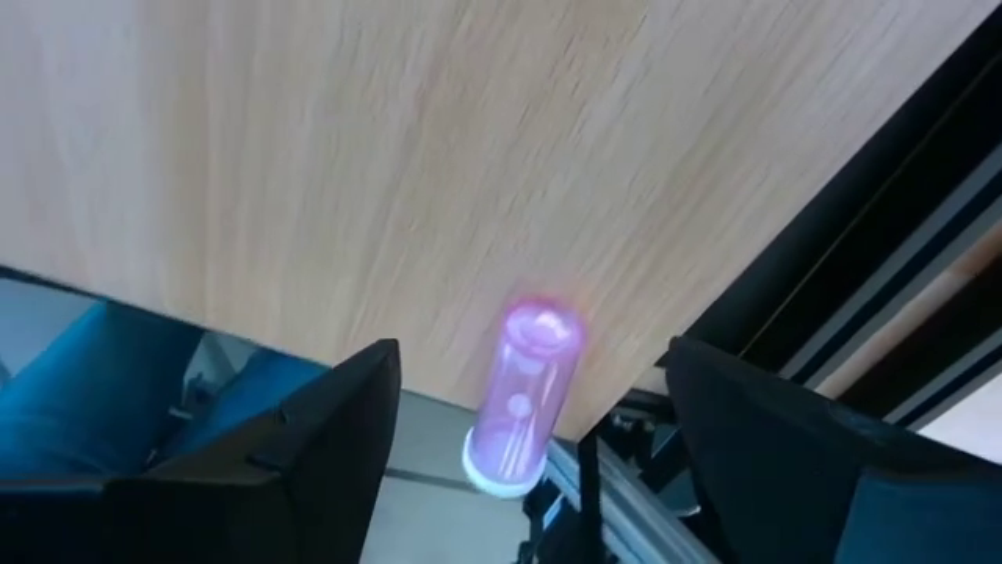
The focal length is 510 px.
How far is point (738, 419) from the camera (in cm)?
8.1
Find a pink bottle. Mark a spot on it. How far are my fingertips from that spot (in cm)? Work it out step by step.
Where the fingertips would meet: pixel (548, 369), depth ≈ 10.9 cm
Pink bottle: pixel (540, 343), depth ≈ 14.0 cm
Ahead = object depth - fingertip depth = 14.0 - 10.9 = 3.1 cm
Right of the fingertips ≈ 0.1 cm
Down from the fingertips ≈ -0.2 cm
Distance = √(ahead² + right² + down²) = √(3.1² + 0.1² + (-0.2)²) = 3.1 cm
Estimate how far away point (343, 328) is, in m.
0.155
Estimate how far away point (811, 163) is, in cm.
11.0
